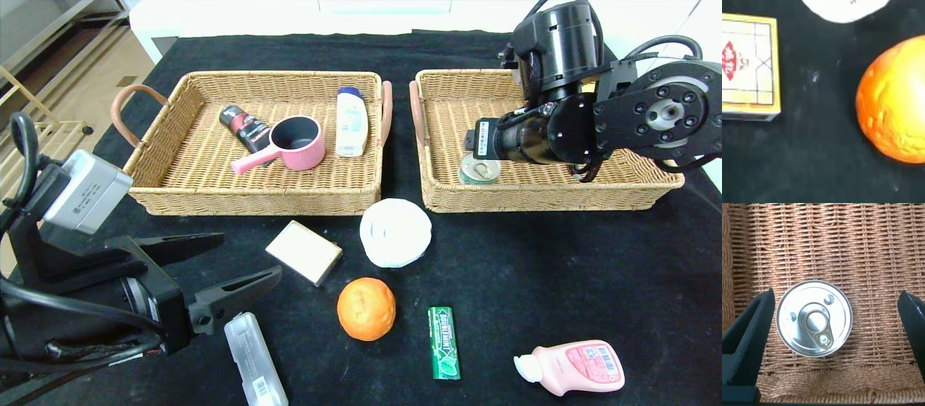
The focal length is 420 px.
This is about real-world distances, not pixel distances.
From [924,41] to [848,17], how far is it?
7.3 centimetres

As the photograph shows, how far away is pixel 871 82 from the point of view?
243 millimetres

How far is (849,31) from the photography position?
295 millimetres

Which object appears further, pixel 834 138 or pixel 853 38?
pixel 853 38

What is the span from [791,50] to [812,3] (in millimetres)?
37

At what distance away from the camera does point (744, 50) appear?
9.50 inches

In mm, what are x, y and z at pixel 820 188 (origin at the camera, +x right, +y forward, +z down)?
(-3, 252, 52)

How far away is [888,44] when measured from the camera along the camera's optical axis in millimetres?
304

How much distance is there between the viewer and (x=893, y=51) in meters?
0.240

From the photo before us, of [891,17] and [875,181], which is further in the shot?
[891,17]

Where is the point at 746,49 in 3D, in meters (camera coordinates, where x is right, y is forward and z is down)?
(-0.045, 0.242, -0.031)

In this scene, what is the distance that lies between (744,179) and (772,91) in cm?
5.3

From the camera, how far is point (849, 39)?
0.293 meters

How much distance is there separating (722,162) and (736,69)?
2.14 inches

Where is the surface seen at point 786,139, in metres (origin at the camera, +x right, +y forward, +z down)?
(-0.023, 0.254, 0.023)

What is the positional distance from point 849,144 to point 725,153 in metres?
0.080

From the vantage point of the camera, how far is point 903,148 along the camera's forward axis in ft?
0.776

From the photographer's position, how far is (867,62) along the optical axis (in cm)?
29.3

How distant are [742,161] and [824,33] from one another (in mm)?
105

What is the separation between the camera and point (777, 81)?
0.244 metres
